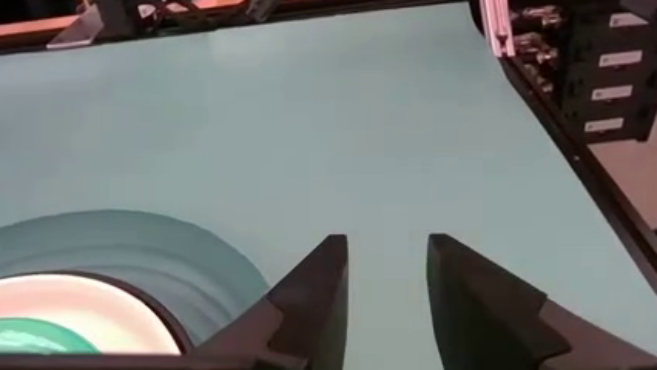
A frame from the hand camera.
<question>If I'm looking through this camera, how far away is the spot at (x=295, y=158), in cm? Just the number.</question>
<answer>33.9</answer>
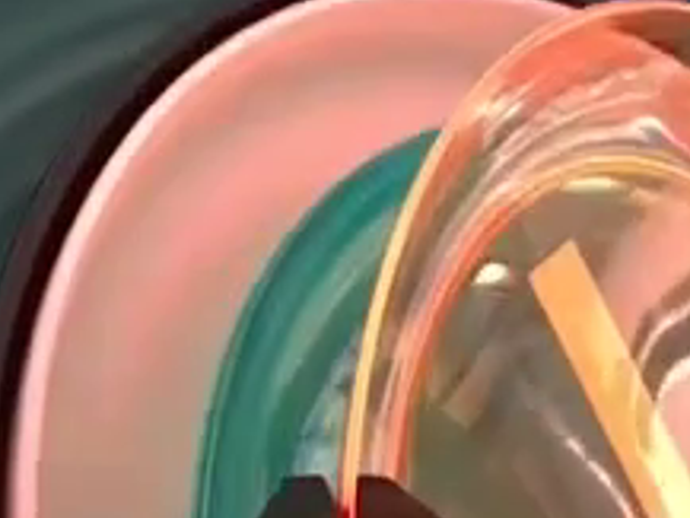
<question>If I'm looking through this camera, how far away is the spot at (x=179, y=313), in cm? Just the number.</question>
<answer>14.3</answer>
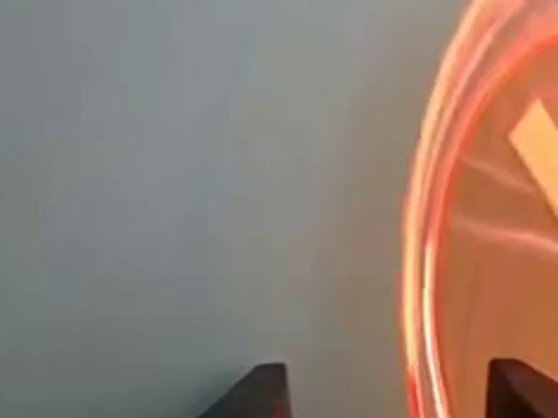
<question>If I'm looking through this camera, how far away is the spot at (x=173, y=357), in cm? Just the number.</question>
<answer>9.4</answer>
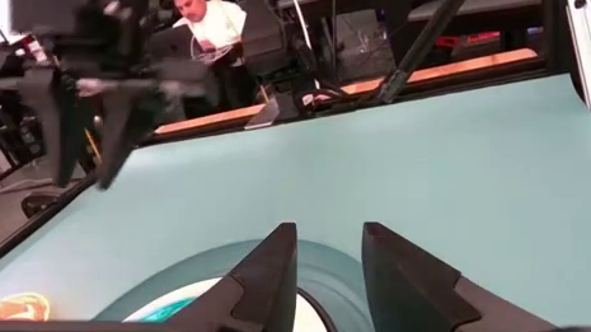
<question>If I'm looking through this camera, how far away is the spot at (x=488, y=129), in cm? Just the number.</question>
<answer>44.2</answer>
